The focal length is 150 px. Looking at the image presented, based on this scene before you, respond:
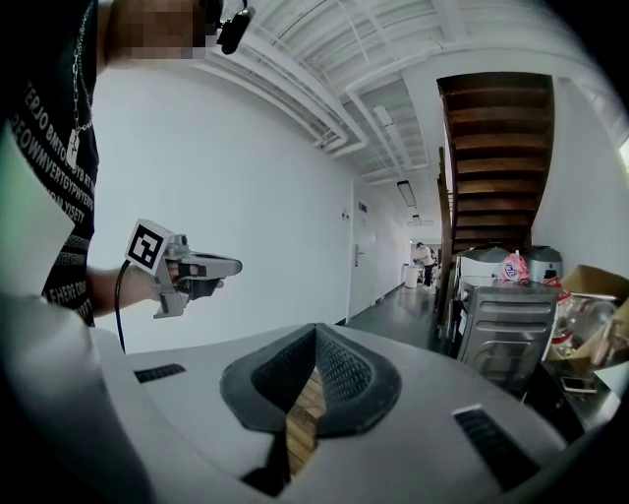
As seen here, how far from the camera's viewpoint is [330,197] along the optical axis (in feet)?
5.65

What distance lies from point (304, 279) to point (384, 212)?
2.79m

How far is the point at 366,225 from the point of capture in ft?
8.04

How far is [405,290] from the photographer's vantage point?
4.09m

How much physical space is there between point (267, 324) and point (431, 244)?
5769mm

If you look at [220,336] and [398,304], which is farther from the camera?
[398,304]

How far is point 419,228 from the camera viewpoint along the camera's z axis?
4538 mm

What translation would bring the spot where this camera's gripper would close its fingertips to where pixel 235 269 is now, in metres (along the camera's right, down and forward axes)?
(-0.140, -0.023, 0.144)

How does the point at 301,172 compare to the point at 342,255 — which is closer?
the point at 301,172

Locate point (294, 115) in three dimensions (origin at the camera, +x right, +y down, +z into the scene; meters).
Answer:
(-0.201, -1.287, 1.092)

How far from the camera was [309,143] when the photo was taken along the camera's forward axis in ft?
4.73

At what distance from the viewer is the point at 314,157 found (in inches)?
59.11

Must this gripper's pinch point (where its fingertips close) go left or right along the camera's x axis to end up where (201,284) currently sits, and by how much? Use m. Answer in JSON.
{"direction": "left", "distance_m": 0.217}

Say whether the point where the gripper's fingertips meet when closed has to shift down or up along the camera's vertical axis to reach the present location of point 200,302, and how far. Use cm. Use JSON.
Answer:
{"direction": "down", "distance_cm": 26.4}

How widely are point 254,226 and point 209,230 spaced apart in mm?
317

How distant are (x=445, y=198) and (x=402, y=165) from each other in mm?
932

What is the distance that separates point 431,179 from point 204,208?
10.490 feet

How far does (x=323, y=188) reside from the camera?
1630 mm

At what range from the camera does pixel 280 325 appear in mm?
1230

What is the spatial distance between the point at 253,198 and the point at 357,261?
1.72 metres

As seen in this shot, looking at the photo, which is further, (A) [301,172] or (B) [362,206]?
(B) [362,206]

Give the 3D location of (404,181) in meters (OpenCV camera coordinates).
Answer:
(1.537, -1.235, 2.206)

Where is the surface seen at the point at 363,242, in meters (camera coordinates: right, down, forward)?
(0.781, -0.167, 2.375)

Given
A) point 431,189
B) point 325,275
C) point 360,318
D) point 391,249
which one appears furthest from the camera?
point 391,249

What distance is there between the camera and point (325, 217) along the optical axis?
1.66 m

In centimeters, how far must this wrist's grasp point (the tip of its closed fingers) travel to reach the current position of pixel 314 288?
147.3

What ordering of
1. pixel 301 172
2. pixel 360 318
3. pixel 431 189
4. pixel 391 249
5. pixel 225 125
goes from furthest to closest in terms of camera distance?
pixel 391 249
pixel 431 189
pixel 360 318
pixel 301 172
pixel 225 125
